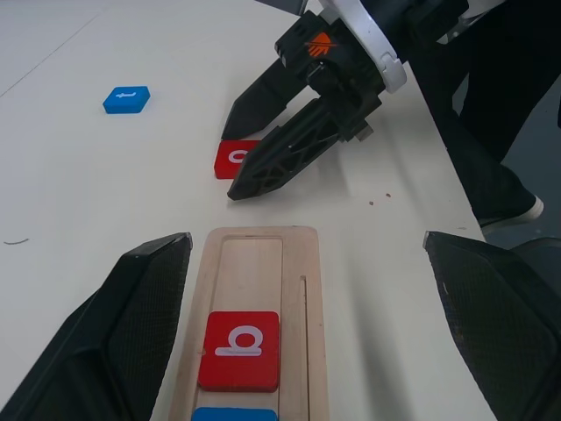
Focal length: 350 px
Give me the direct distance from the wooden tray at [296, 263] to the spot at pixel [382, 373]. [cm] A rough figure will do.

6 cm

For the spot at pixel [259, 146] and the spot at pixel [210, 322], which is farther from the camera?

the spot at pixel [259, 146]

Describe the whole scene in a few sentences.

A dark robotic gripper reaches down to a red block on a white table, with a small blue block lying nearby. In the foreground, a pale wooden tray holds a red block with a light symbol and part of a blue block. Two dark gripper fingers frame the view, and someone's dark-clothed leg and shoe can be seen beyond the table's edge.

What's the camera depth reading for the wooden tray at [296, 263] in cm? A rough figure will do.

18 cm

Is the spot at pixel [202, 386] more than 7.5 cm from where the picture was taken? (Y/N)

Y

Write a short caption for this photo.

Robot gripper handling a red block

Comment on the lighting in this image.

The lighting is soft and somewhat dim, with faint shadows on the white table.

